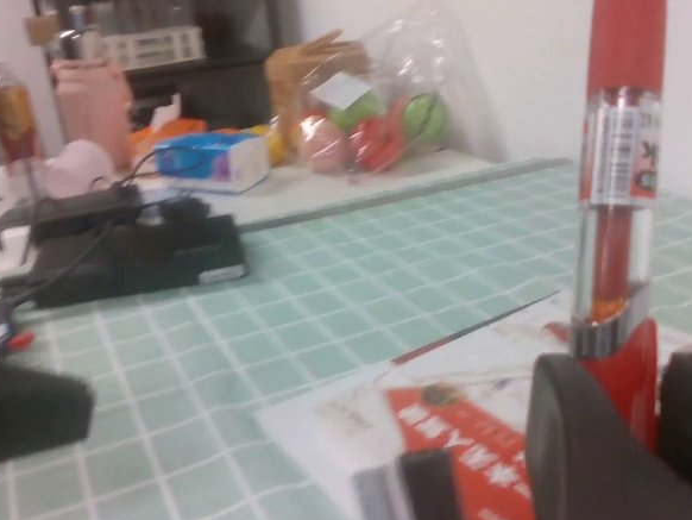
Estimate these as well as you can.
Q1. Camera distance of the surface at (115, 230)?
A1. ~72.0 centimetres.

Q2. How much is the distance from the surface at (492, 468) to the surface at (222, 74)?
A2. ~188.7 centimetres.

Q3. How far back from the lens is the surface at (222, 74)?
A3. ~210.3 centimetres.

